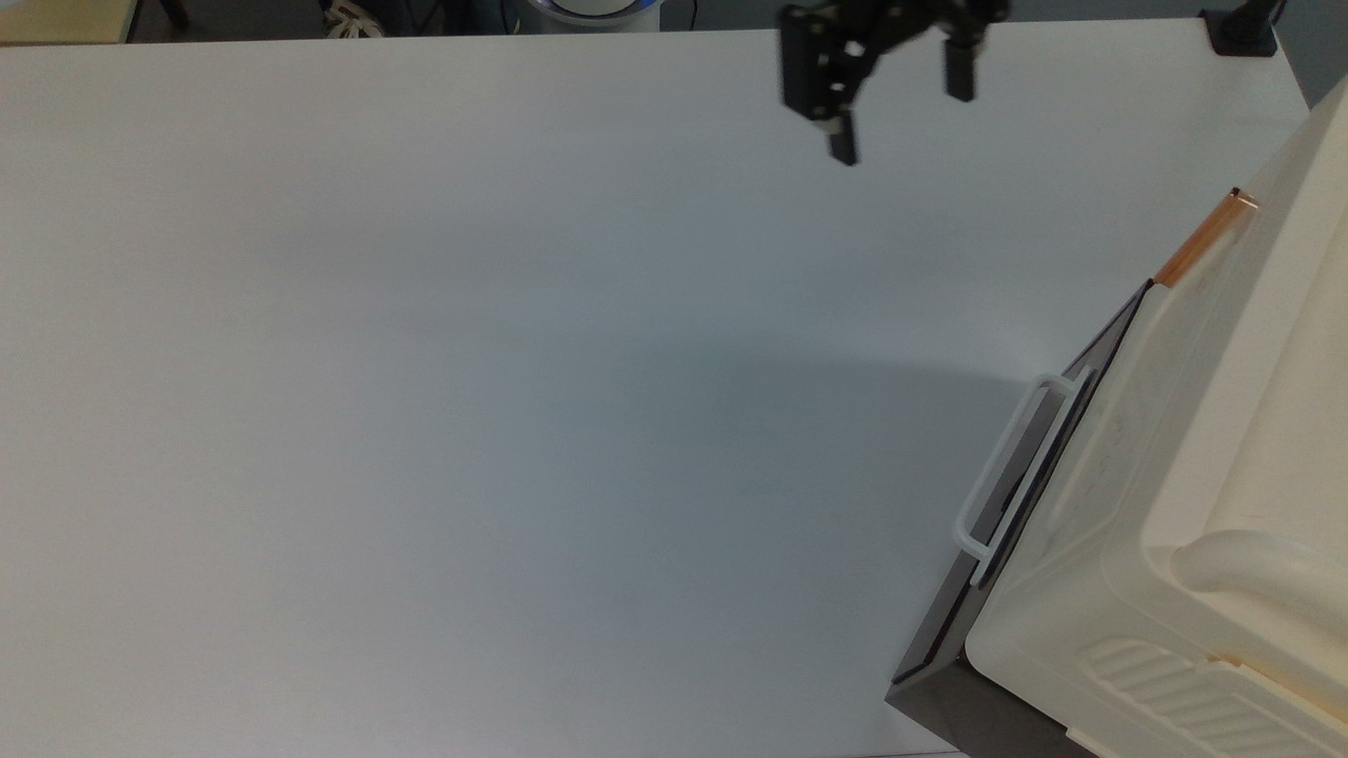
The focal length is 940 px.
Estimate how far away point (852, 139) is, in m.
0.571
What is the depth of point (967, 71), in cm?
58.7
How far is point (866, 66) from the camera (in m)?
0.539
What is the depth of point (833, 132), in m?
0.566
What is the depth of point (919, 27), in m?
0.549
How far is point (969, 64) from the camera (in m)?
0.584
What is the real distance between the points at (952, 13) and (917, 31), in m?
0.022
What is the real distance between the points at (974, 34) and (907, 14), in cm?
5.8
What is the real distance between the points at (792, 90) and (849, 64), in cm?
3.5
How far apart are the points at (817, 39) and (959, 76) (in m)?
0.128
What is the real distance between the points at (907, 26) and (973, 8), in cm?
6.4
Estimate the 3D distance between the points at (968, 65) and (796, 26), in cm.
13.2
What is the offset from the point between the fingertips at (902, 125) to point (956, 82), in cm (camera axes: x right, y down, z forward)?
3.5, -2.8, 0.1
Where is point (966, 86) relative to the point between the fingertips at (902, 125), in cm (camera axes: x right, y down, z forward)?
4.0, -2.3, -0.5
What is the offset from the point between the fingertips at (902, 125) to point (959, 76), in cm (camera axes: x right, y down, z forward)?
3.6, -3.0, -0.4
